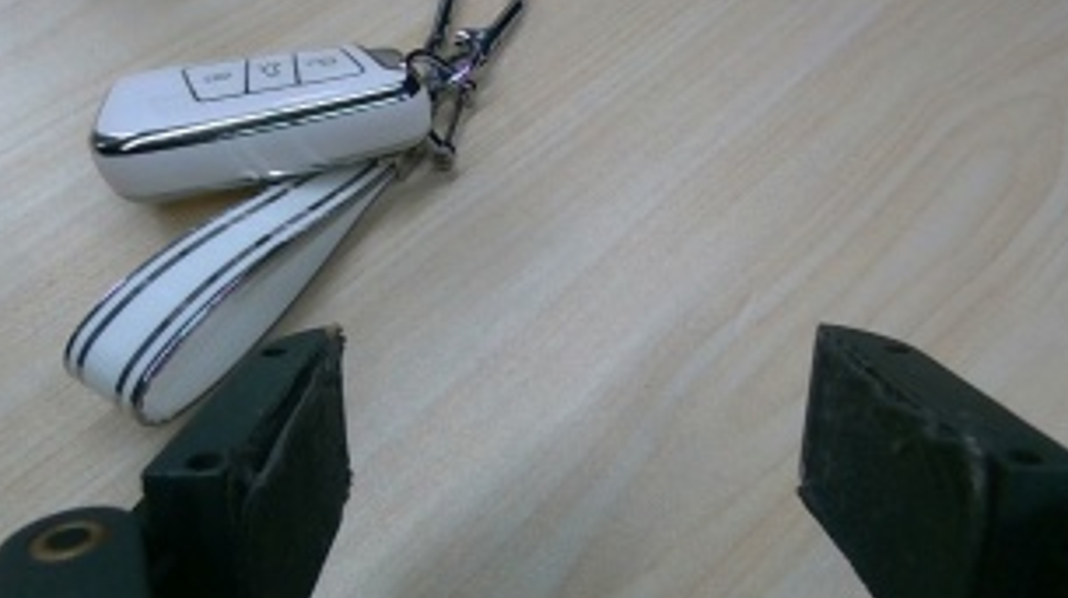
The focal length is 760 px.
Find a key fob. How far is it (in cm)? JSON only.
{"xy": [274, 117], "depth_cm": 14.9}
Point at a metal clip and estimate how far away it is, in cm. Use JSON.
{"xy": [453, 54], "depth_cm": 18.8}
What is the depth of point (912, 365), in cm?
8.6
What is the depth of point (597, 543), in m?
0.13
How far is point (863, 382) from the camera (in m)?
0.09
